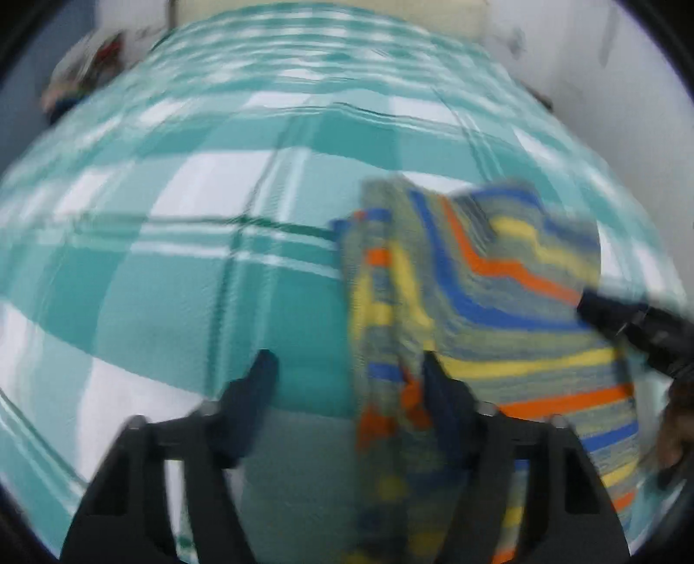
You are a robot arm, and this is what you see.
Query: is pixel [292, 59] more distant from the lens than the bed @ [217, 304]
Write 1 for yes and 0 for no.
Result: 1
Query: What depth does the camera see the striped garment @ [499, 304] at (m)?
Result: The depth is 0.120 meters.
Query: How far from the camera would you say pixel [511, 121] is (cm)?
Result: Depth: 30.9 centimeters.
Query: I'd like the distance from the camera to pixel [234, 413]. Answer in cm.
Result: Its depth is about 7.2 centimeters.
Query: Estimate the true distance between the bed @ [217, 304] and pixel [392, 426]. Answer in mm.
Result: Somewhere around 95 millimeters.
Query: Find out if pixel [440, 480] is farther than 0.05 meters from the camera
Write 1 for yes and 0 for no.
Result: 1
